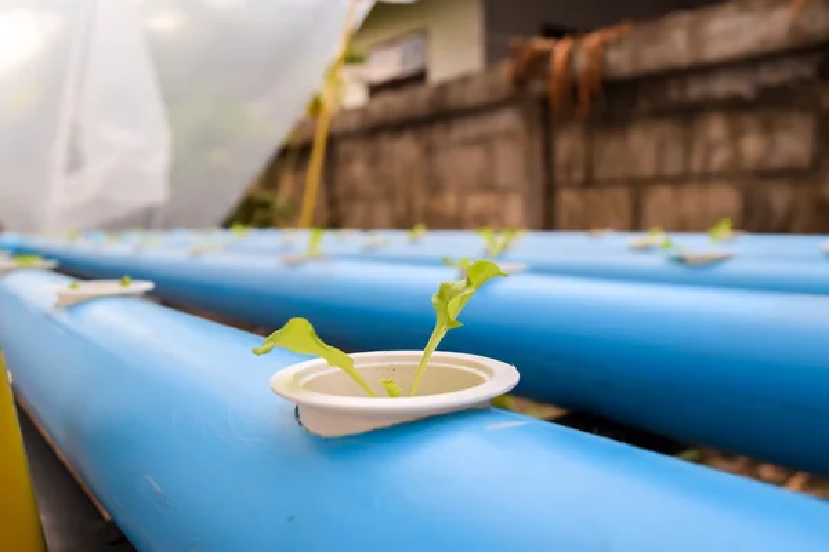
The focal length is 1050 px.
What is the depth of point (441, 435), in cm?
23.1
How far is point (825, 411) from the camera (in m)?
0.320
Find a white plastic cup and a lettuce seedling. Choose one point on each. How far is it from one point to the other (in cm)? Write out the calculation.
White plastic cup: at (365, 411), depth ≈ 22.7 cm
Lettuce seedling: at (453, 307), depth ≈ 24.9 cm
Offset across the image ≈ 3.0 cm
Depth offset = 24.9 - 22.7 = 2.2 cm
Distance = sqrt(offset across the image^2 + depth offset^2) = sqrt(3.0^2 + 2.2^2) = 3.7 cm
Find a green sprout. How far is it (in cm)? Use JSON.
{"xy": [341, 360], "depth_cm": 24.3}
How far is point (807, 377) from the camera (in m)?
0.321
